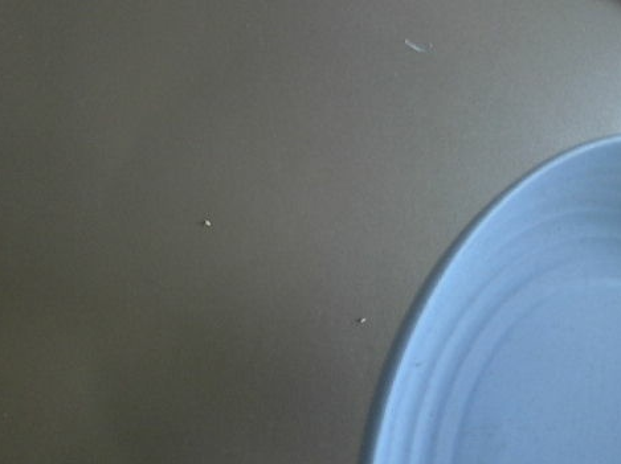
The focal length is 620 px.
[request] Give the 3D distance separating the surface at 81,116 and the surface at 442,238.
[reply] 16 cm
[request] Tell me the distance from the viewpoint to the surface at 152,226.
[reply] 22 cm
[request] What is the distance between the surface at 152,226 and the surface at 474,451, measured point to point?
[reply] 13 cm
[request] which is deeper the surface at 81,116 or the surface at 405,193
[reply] The surface at 405,193
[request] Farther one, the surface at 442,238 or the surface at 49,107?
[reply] The surface at 442,238
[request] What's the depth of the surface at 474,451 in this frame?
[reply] 19 cm
